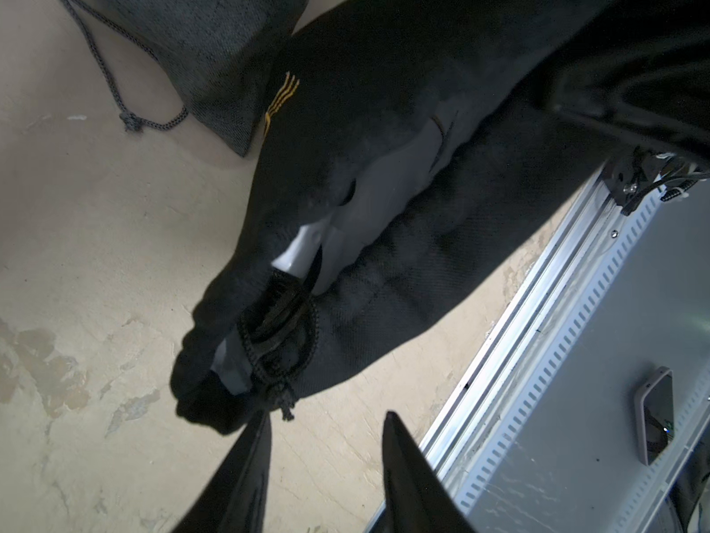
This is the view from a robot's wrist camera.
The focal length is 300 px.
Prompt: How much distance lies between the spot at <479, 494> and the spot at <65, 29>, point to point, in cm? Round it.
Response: 53 centimetres

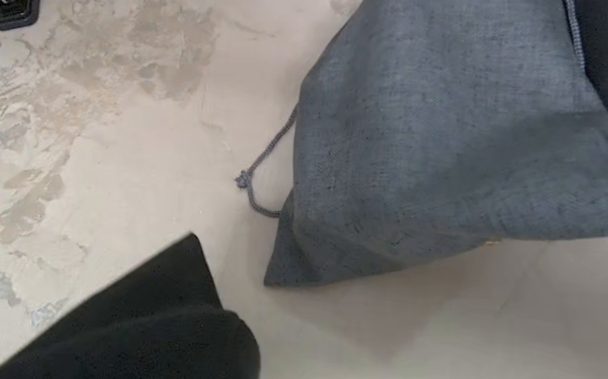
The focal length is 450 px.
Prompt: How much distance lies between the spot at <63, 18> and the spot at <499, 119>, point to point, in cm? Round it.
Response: 34 centimetres

